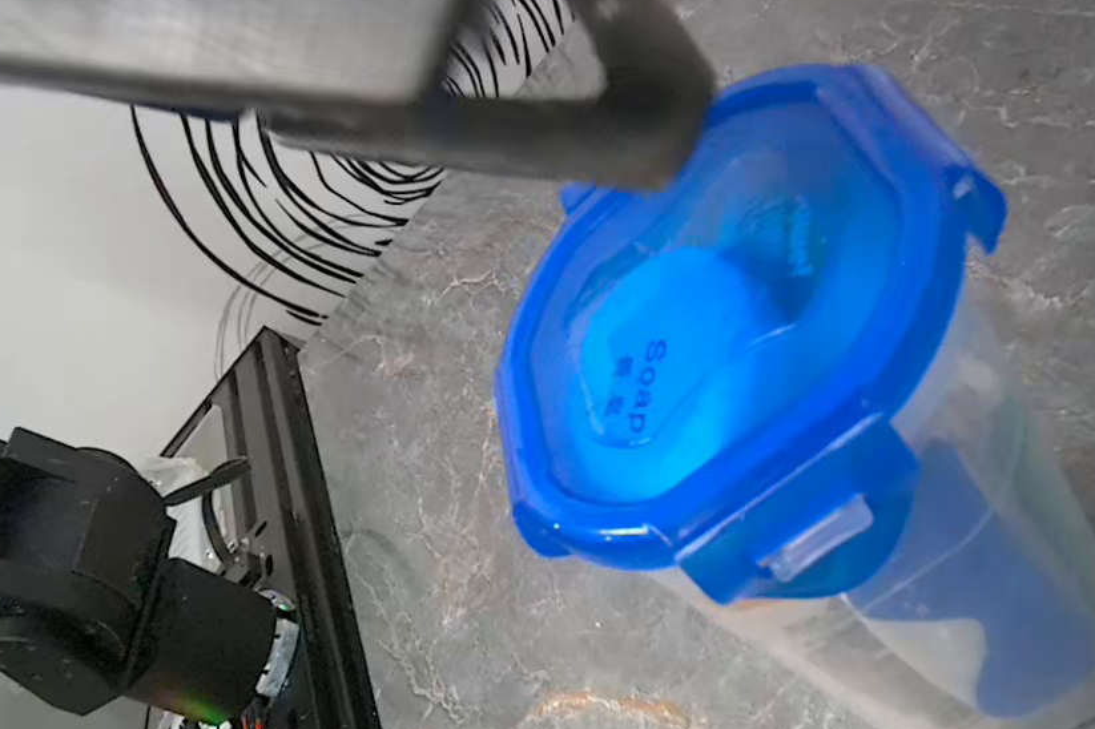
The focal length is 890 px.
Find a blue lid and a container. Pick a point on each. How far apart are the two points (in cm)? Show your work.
Blue lid: pixel (735, 310), depth ≈ 13.6 cm
Container: pixel (771, 438), depth ≈ 12.1 cm
Gap in the image plane ≈ 1.9 cm
Depth gap = 13.6 - 12.1 = 1.5 cm
Straight-line distance = √(gap in the image plane² + depth gap²) = √(1.9² + 1.5²) = 2.4 cm
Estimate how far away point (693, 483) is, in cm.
12.6
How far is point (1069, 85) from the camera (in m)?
0.31
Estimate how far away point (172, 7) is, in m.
0.08
